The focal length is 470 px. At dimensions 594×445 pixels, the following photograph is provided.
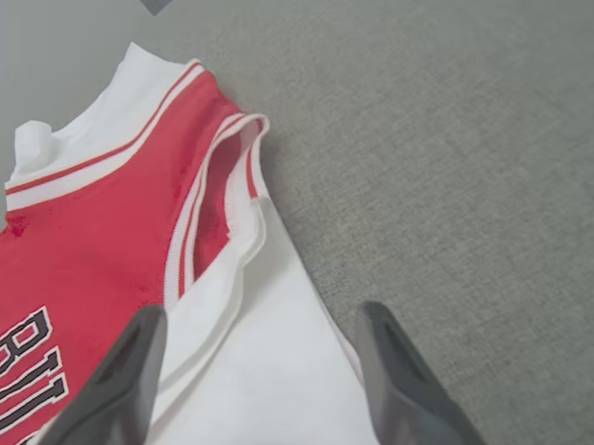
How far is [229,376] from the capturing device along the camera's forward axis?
15.4cm

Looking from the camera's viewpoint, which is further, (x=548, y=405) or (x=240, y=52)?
(x=240, y=52)

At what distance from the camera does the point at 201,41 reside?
0.985ft

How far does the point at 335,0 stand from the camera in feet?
0.786

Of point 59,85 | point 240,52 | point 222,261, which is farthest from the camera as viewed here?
point 59,85

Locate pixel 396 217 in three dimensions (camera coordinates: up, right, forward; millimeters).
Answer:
(2, 32, 156)

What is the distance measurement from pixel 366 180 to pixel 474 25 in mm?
70

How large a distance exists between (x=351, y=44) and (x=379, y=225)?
0.096 metres

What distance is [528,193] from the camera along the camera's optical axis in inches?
5.40

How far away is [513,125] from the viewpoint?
0.150 metres

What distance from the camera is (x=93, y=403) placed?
2.89 inches

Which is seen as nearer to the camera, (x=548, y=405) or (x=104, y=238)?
(x=548, y=405)

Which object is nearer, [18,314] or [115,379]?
[115,379]

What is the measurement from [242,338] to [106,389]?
3.37 inches

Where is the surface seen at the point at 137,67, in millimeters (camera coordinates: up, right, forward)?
(97, -100, 292)

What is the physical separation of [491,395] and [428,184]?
0.066 m

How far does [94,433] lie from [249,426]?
8.1 centimetres

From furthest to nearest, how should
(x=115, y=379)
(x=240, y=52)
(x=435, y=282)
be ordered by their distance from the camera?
(x=240, y=52) > (x=435, y=282) > (x=115, y=379)

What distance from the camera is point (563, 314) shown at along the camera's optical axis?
0.119 meters

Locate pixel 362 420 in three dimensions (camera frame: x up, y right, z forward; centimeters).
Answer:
(-5.3, 1.7, 12.8)

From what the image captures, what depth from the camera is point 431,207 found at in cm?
15.1

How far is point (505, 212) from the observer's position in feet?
0.453

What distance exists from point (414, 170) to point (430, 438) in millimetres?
101
